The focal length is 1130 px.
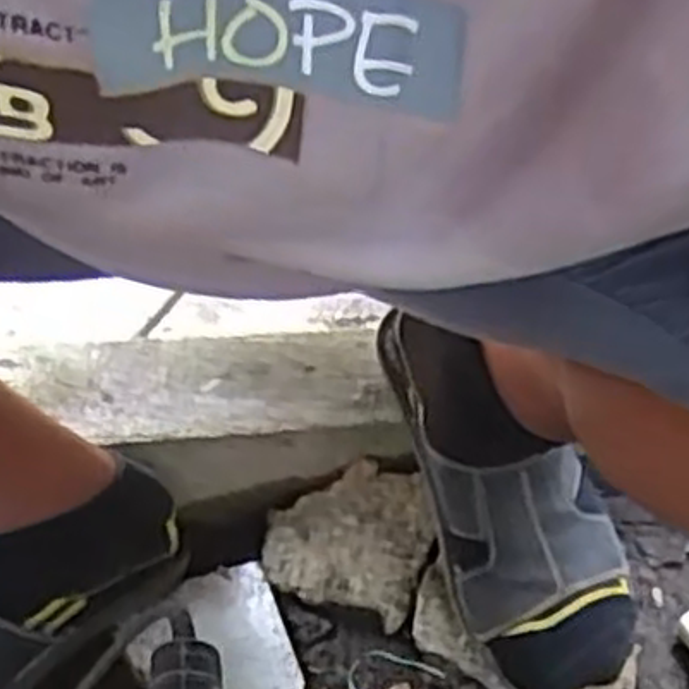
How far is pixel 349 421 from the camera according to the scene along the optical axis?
70.9 centimetres

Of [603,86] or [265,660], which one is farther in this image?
[265,660]

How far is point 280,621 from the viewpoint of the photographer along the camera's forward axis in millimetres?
659

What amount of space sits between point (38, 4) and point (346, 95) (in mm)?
64

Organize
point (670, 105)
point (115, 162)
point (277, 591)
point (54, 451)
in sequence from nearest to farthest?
point (670, 105)
point (115, 162)
point (54, 451)
point (277, 591)

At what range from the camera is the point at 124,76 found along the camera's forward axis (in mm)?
244

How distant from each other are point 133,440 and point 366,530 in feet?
0.507

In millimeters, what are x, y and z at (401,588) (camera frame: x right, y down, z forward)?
(34, 147, 670)

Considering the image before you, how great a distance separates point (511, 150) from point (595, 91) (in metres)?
0.027

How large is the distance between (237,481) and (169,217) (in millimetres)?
446

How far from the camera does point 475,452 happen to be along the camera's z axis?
0.612m

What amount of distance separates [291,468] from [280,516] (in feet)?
0.103

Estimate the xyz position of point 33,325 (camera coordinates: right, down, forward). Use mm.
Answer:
(-374, -21, 1380)

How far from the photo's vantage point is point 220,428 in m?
0.705

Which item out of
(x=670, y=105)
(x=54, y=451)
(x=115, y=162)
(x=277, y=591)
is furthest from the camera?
(x=277, y=591)

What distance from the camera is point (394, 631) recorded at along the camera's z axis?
25.87 inches

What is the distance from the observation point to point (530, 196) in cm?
26.7

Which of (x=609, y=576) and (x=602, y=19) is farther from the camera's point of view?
(x=609, y=576)

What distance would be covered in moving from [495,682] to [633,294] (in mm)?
341

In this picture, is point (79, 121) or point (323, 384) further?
point (323, 384)

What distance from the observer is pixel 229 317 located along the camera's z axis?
143.9cm

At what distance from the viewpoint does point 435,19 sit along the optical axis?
230mm

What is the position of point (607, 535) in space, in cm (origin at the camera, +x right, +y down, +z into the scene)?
(15.6, 11.3, 65.6)
